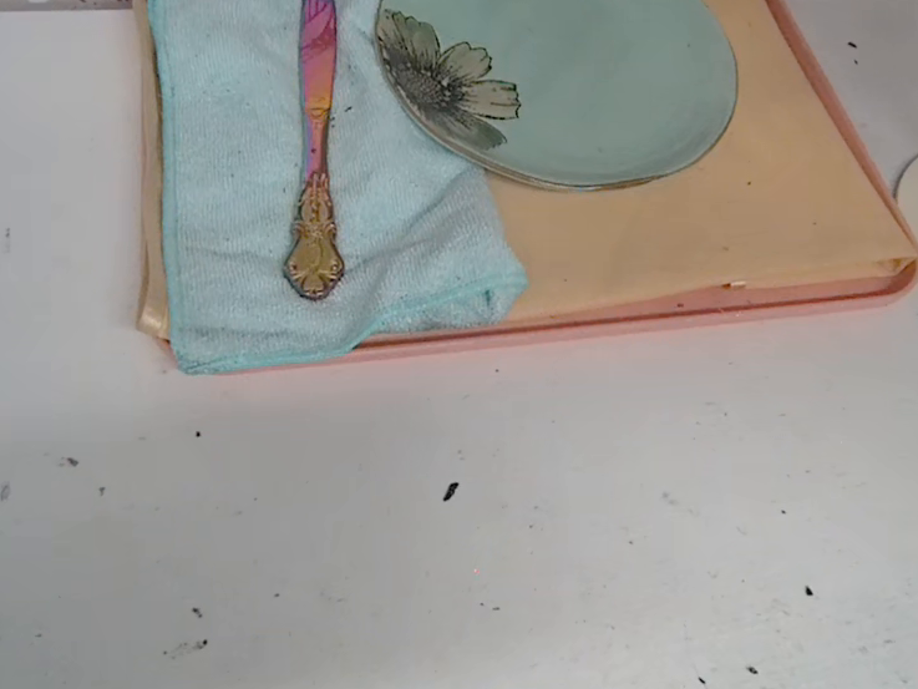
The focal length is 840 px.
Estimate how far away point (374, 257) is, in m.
0.381
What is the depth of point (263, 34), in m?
0.442
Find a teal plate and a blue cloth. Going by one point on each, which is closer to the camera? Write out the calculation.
Teal plate: at (559, 61), depth ≈ 47.0 cm
Blue cloth: at (435, 274), depth ≈ 35.1 cm
Depths: 35.1 < 47.0
Closer: blue cloth
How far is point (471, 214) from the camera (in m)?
0.367
